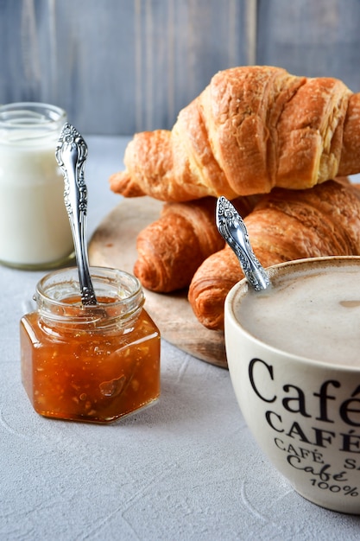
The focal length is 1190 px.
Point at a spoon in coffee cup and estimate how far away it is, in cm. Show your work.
Position in the image: (240, 244)
Edge pixels: (218, 198), (263, 289)
Apparent size = √((263 − 218)² + (289 − 198)²) = 102 px
True size ≈ 3.9 cm
Distance from the camera = focal length × true size ÷ apparent size = 1190 × 3.9 ÷ 102 = 45.5 cm
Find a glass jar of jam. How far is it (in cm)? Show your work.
Position in the image: (89, 348)
Edge pixels: (91, 269), (94, 421)
Apparent size = √((94 − 91)² + (421 − 269)²) = 152 px
True size ≈ 6.2 cm
Distance from the camera = focal length × true size ÷ apparent size = 1190 × 6.2 ÷ 152 = 48.5 cm
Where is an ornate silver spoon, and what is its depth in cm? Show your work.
Position in the image: (76, 202)
Edge pixels: (67, 123), (88, 304)
Apparent size = √((88 − 67)² + (304 − 123)²) = 182 px
True size ≈ 7.8 cm
Distance from the camera = focal length × true size ÷ apparent size = 1190 × 7.8 ÷ 182 = 51.0 cm
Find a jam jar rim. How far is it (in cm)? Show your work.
Position in the image: (94, 311)
Edge pixels: (34, 296), (142, 295)
Apparent size = √((142 − 34)² + (296 − 295)²) = 108 px
True size ≈ 4.5 cm
Distance from the camera = focal length × true size ÷ apparent size = 1190 × 4.5 ÷ 108 = 49.6 cm
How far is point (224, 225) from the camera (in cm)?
45.0
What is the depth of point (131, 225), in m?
0.647
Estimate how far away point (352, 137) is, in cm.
55.6
